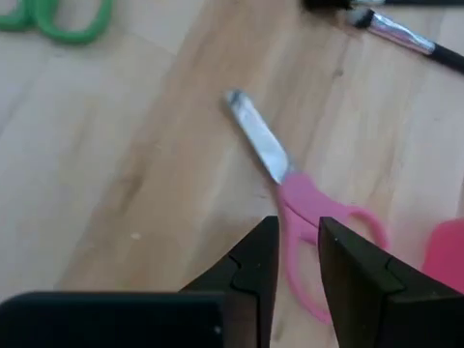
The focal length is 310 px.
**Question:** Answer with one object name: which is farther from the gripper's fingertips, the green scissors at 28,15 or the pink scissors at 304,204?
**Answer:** The green scissors.

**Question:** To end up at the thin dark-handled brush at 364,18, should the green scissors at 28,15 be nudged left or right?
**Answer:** Right.

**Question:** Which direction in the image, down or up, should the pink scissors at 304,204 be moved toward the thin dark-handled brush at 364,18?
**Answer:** Up.

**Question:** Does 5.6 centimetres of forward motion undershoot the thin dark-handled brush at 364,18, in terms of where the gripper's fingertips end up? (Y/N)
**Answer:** Y.

